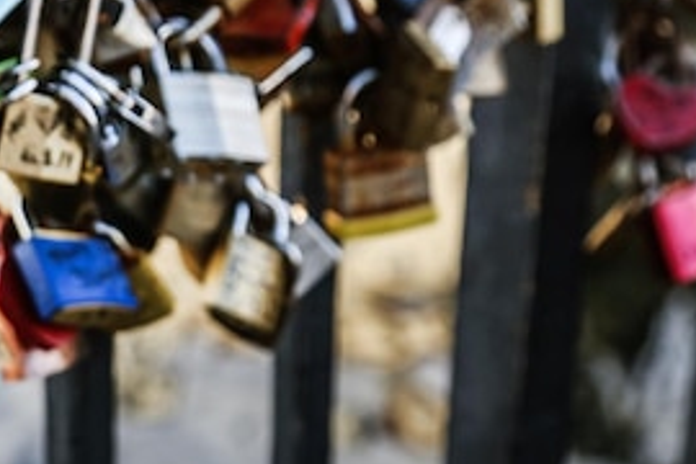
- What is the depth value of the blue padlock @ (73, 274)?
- 31.9 inches from the camera.
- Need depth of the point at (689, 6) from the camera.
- It's about 45.5 inches away.
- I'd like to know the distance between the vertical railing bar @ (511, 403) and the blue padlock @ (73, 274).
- I get 14.8 inches.
